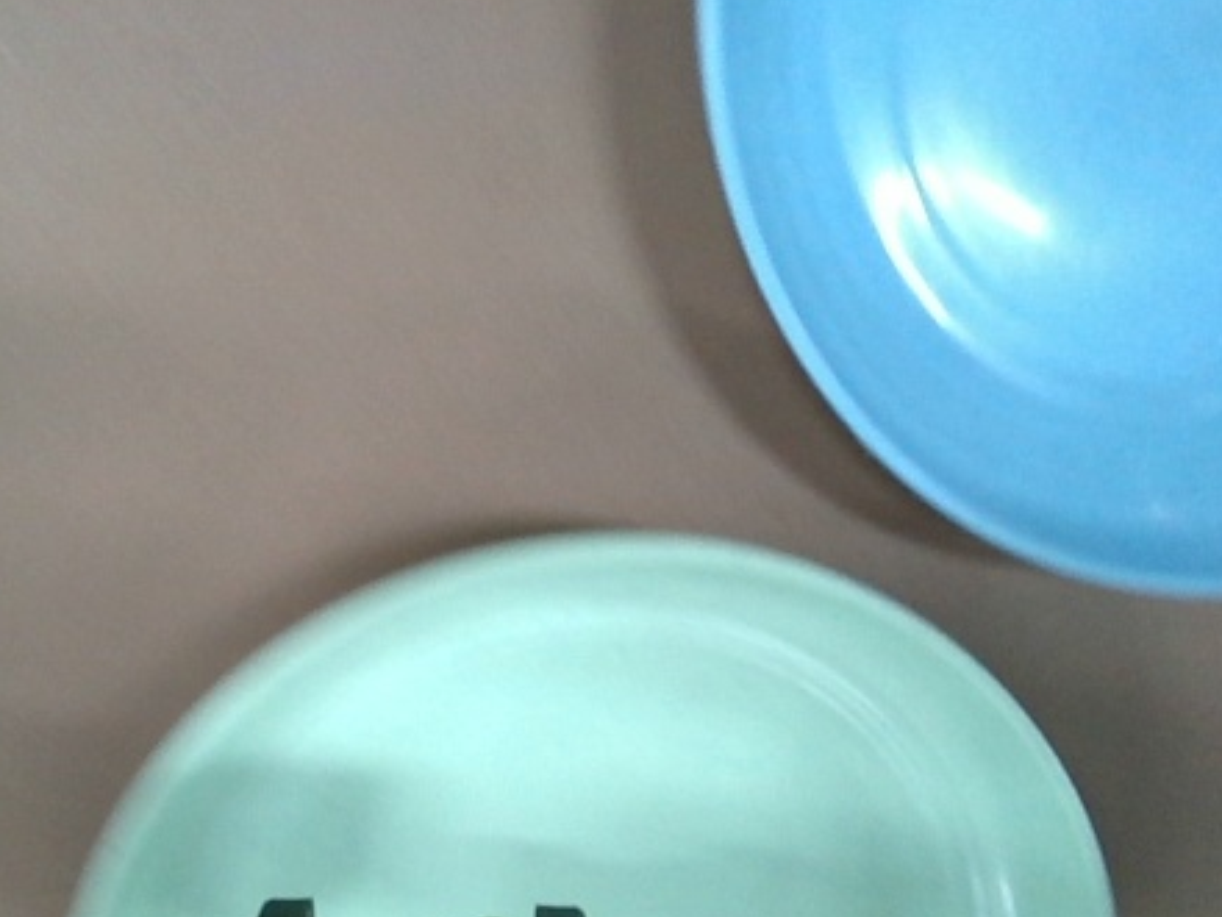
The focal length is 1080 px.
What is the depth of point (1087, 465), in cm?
20.3
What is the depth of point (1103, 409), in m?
0.205
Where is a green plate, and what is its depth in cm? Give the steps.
Pixel: (823, 848)
Endpoints: (146, 772), (1111, 904)
Span in the image = sqrt((1111 - 146)**2 + (904 - 772)**2) = 974 px
Real span ~ 18.5 cm
Depth = focal length * real span / span in the image = 1080 * 18.5 / 974 = 20.5 cm
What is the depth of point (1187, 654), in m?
0.223
